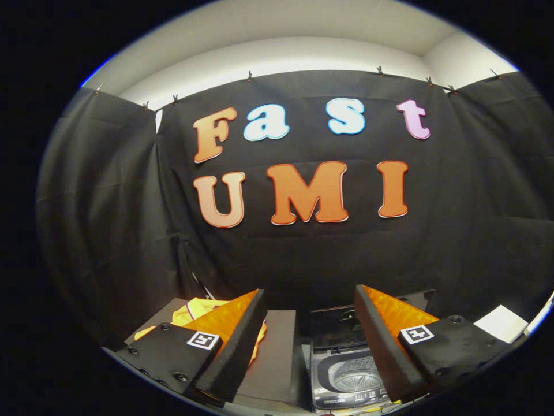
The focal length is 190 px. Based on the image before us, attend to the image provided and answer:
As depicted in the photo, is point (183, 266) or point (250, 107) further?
point (183, 266)

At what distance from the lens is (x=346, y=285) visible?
2.880ft

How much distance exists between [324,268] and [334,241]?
0.584 feet

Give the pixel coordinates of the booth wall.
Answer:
(107, 231)

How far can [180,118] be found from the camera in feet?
3.061

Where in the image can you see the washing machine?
[345,370]

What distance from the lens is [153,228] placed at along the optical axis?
87.2 cm

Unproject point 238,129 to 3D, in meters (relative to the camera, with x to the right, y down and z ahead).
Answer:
(-0.217, -0.468, 0.879)

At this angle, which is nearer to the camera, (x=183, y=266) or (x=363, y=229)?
(x=363, y=229)

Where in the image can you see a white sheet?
(502,323)

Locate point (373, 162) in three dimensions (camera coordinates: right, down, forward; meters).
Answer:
(0.453, -0.260, 0.784)

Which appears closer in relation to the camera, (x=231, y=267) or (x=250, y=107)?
(x=250, y=107)

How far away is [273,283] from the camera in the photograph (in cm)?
96.7

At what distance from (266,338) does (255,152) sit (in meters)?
0.855

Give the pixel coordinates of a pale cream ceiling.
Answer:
(303,30)

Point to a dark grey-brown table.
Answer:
(274, 358)

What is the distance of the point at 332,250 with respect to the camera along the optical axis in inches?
34.33

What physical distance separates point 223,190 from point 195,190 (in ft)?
0.592

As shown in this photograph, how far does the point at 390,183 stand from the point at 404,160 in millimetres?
172

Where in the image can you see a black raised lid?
[338, 323]

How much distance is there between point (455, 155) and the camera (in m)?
0.675

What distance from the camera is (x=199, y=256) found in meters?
1.015

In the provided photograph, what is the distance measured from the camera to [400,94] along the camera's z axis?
0.705 m
